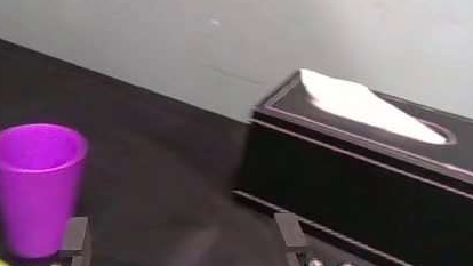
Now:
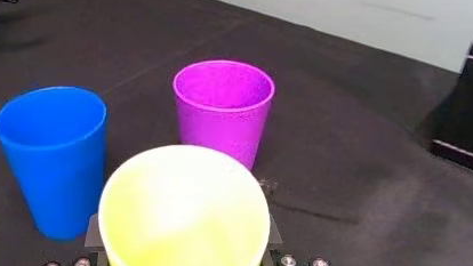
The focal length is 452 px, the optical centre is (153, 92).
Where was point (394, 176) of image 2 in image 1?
[199, 224]
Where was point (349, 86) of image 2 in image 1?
[174, 144]
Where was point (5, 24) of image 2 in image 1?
out of view
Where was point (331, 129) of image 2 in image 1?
[153, 184]
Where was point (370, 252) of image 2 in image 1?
out of view
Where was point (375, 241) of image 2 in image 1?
out of view
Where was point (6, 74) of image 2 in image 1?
out of view
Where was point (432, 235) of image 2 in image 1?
out of view
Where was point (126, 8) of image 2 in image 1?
out of view
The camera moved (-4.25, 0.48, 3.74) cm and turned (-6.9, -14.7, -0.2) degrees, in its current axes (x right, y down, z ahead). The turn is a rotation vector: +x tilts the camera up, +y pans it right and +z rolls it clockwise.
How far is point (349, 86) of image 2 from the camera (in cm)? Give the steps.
Same point in image 1: (174, 144)
Lens distortion: small
Corrected for the turn = (174, 144) rotated by (6.9, 14.7, 0.2) degrees = (294, 90)
Shift in x = 294 - 349 = -55 px
Pixels from centre = 294 - 153 = 141 px
Depth = (focal length × move right - pixels from centre × move ahead) / shift = (452 × (-4.25) - 141 × 3.74) / (-55) = (-1921 - 527.34) / (-55) = -2448.34 / (-55) = 44.5 cm
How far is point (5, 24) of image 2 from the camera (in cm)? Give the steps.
Same point in image 1: out of view, so can't triangulate
Estimated depth ≈ 58.7 cm
